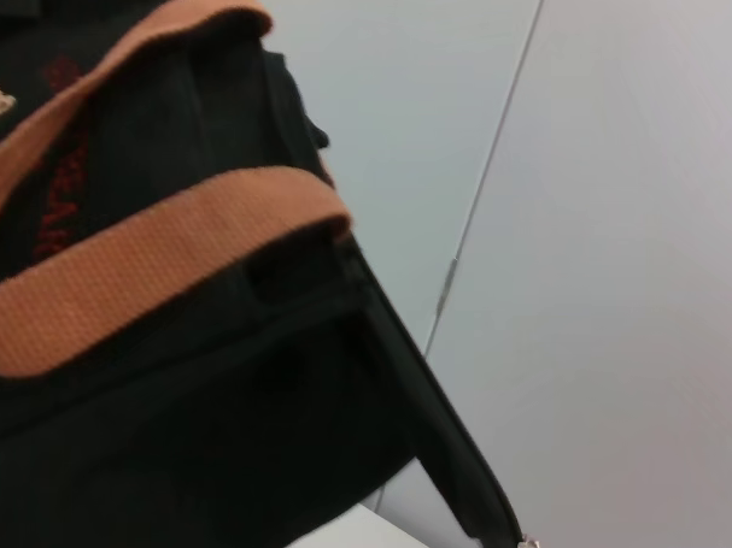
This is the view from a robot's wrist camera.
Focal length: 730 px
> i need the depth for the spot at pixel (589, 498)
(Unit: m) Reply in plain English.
From the viewpoint of this photo, the spot at pixel (589, 498) is 0.509 m away.
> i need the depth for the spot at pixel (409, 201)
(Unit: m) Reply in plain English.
From the viewpoint of this photo, the spot at pixel (409, 201) is 0.636 m away.
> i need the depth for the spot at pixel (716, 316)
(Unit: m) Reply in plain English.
From the viewpoint of this photo, the spot at pixel (716, 316) is 0.484 m away.
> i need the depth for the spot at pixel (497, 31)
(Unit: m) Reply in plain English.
From the viewpoint of this photo, the spot at pixel (497, 31) is 0.621 m away.
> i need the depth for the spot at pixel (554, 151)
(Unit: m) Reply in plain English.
From the viewpoint of this photo, the spot at pixel (554, 151) is 0.569 m away.
